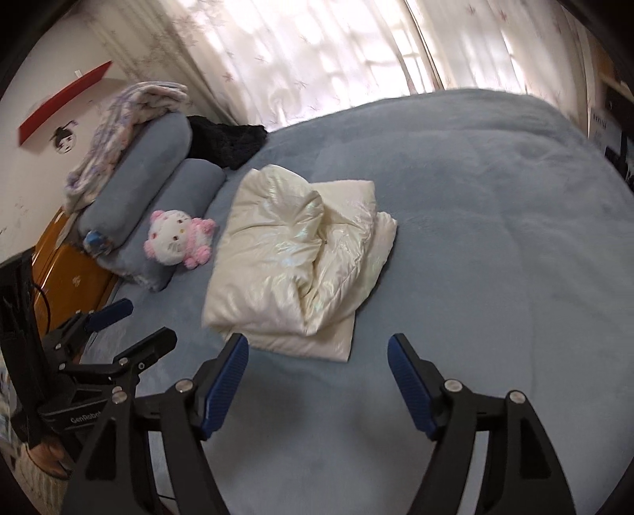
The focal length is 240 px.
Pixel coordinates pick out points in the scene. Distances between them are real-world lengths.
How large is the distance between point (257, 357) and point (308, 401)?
13.3cm

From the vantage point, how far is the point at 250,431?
1.086 feet

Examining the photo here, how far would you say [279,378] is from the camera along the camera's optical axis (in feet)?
1.222

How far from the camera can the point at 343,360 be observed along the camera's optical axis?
339 mm

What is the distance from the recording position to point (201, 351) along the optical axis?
0.479 metres

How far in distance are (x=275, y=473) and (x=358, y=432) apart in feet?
0.485

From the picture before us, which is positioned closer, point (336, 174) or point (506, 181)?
point (506, 181)

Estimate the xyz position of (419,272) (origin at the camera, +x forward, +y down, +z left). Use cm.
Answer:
(37.5, -0.1, -16.6)

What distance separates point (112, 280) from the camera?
894 millimetres

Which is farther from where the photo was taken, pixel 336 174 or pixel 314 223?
pixel 336 174

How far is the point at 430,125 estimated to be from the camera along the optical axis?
599 millimetres

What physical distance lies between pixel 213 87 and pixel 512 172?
4.406 ft

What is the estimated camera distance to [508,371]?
23.1 cm

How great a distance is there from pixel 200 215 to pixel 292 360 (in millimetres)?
702

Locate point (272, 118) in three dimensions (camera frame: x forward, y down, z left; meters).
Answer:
(1.084, -0.816, 0.237)

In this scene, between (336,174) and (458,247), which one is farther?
(336,174)

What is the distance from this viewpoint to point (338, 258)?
332mm
